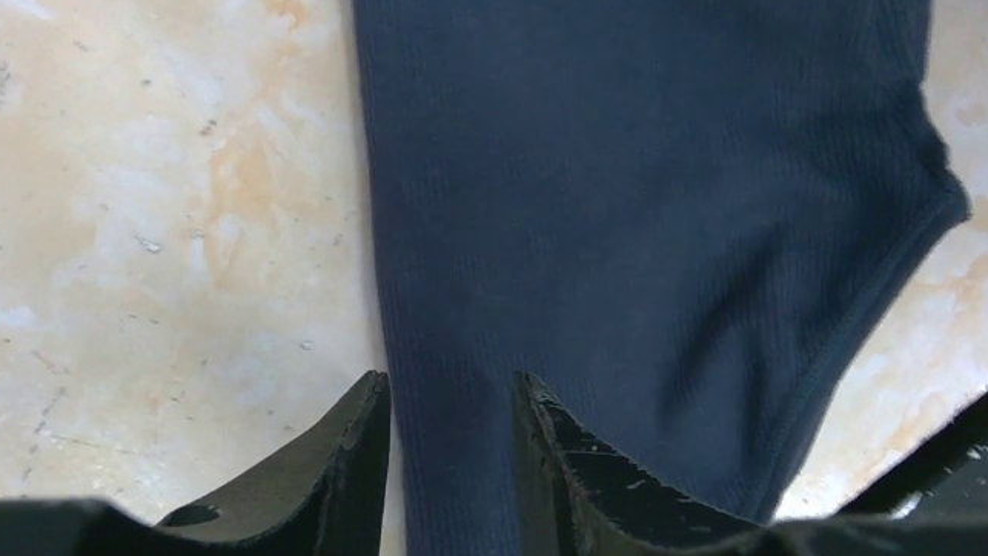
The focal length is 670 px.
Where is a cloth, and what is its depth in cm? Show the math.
Pixel: (666, 192)
Edges: (382, 309), (919, 260)
Size in the image = sqrt((919 - 382)^2 + (309 - 260)^2) = 539 px
Actual size: about 15.6 cm
Depth = focal length * actual size / size in the image = 670 * 15.6 / 539 = 19.4 cm
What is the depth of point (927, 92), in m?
0.191
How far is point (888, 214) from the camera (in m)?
0.190
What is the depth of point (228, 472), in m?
0.174
